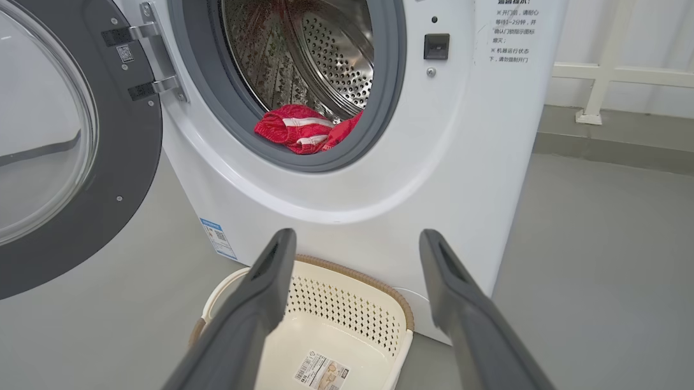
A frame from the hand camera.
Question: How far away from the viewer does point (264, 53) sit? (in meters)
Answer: 0.610 meters

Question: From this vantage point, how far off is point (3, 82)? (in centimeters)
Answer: 32.2 centimeters

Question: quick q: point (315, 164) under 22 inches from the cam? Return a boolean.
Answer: True

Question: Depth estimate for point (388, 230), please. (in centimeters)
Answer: 40.2 centimeters

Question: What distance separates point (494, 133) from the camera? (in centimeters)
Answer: 27.1 centimeters

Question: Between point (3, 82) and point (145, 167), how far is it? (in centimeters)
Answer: 17.8 centimeters

